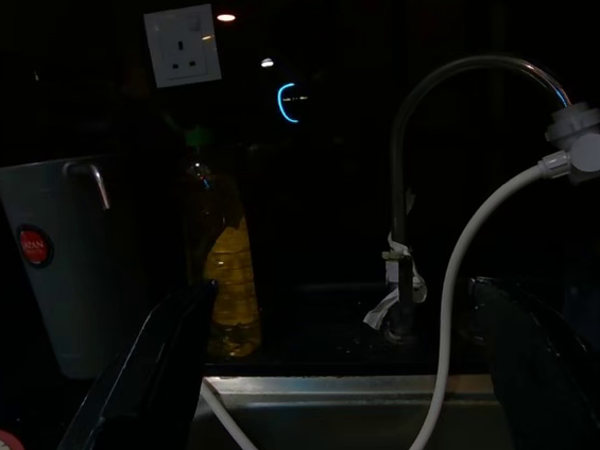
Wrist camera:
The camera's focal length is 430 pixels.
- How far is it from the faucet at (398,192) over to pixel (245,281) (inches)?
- Approx. 7.6 in
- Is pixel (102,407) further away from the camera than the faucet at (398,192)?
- No
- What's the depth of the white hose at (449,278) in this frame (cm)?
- Approx. 40.0 cm
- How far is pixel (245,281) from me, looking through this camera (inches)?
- Approx. 19.0 in
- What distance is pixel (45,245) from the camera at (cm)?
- Approx. 42.8 cm
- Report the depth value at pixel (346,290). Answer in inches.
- Approx. 21.3 in
